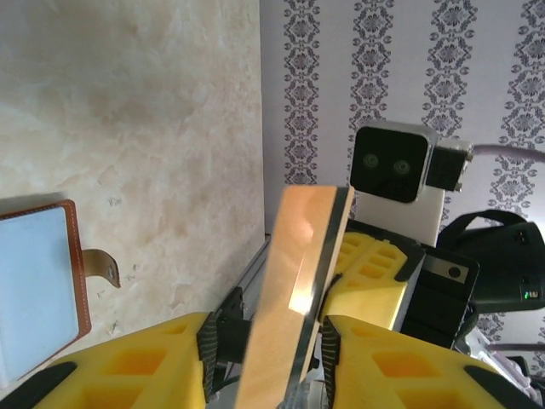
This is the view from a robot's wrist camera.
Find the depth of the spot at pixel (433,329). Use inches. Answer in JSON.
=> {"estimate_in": 7.3}
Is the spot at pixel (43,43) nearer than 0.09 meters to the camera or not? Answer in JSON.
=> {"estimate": false}
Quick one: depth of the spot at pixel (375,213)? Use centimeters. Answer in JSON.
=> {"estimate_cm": 21.1}
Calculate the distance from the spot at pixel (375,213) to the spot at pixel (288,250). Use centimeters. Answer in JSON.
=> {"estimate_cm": 13.1}
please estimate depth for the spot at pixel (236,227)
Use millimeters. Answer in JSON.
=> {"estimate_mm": 570}
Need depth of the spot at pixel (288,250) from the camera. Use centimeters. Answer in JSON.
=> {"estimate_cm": 9.6}
